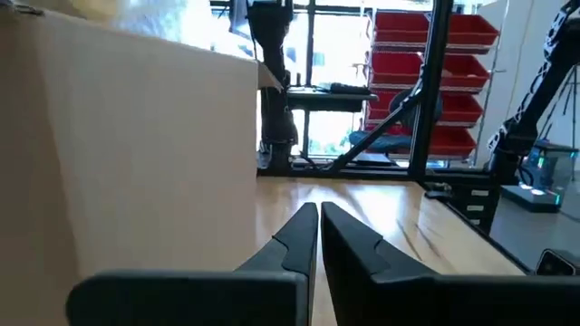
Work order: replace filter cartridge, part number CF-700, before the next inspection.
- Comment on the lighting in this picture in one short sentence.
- Strong light from the windows at the back overexposes parts of the background and glares on the wooden surface.
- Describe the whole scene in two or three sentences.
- A black two-fingered gripper points out over a light wooden surface, with a large pale panel or box side filling the left of the view. Behind it are a black metal frame, dark robotic-looking arms and a rack of red bins. Bright windows light the room from the back.
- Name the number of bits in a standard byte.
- Eight bits
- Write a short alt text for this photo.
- A black gripper reaches over a wooden surface in a workshop-like room with red storage bins behind.
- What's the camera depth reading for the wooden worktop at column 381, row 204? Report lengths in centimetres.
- 60.4 cm
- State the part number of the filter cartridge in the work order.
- CF-700
